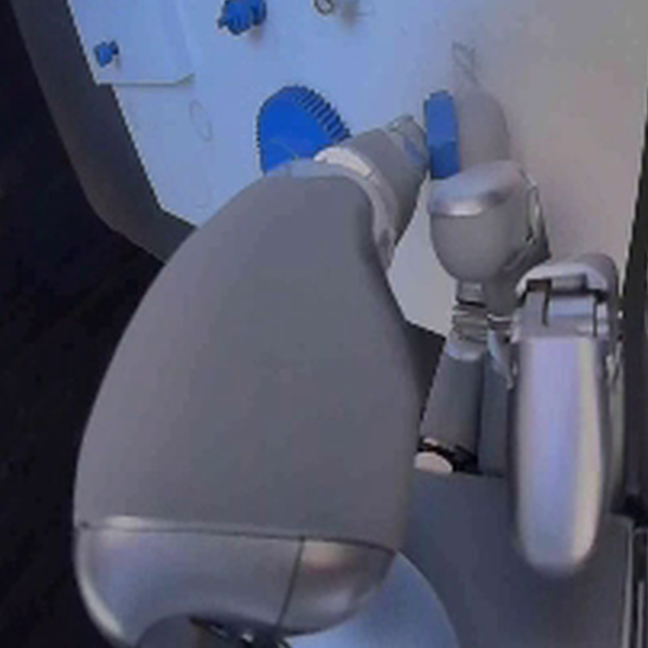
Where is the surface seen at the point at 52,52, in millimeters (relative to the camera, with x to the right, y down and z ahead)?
(-327, -229, 418)

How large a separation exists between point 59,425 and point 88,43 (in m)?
0.639

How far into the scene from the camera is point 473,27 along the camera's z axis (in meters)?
0.117

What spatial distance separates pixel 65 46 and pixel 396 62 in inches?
16.06

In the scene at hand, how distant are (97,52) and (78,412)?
64.5cm

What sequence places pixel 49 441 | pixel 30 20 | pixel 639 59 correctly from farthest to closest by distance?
1. pixel 49 441
2. pixel 30 20
3. pixel 639 59

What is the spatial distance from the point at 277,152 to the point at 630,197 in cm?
14.8

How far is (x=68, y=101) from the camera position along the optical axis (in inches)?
17.93

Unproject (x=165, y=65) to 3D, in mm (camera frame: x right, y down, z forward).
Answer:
(-98, -117, 233)

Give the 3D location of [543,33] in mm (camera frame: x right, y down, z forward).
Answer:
(63, -67, 103)

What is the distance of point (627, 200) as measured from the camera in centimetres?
11.5

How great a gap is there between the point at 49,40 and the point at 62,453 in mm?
545

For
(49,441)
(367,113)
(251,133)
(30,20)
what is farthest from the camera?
(49,441)

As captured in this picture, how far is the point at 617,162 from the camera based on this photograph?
0.110 meters

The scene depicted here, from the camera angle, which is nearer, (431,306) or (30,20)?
(431,306)

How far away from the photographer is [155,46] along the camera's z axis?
0.746ft

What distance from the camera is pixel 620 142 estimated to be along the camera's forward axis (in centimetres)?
10.6

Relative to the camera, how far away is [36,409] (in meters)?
0.783

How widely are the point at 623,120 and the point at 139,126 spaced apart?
0.345 m

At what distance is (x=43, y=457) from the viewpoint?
2.342ft

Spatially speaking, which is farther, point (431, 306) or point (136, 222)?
point (136, 222)

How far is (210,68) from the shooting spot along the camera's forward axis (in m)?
0.223

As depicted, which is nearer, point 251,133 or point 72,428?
point 251,133
